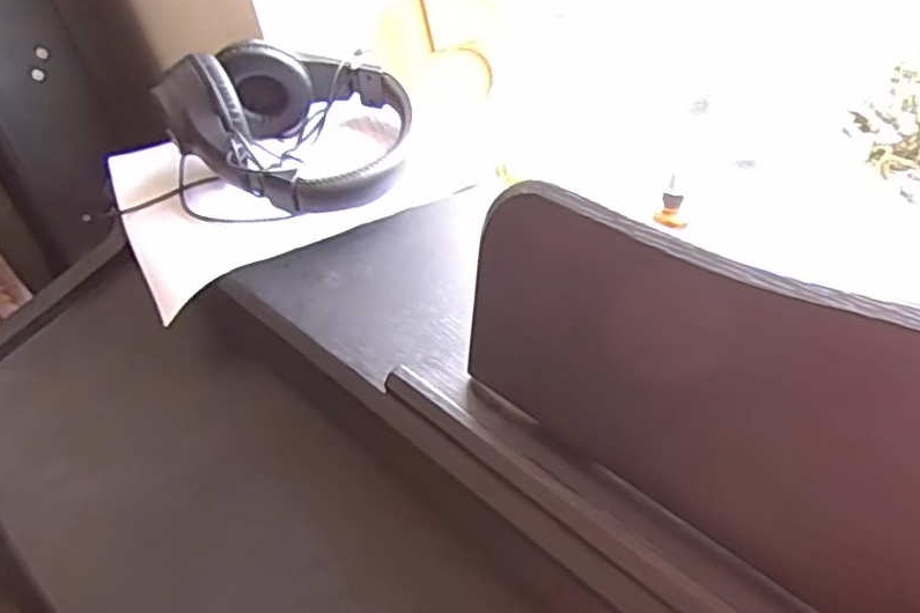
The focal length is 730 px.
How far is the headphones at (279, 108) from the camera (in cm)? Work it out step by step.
Edge pixels: (152, 94), (406, 149)
True size ~ 20.0 cm
Apparent size = sqrt((406 - 152)**2 + (149 - 94)**2) = 260 px
Distance = focal length * true size / apparent size = 730 * 20.0 / 260 = 56.2 cm
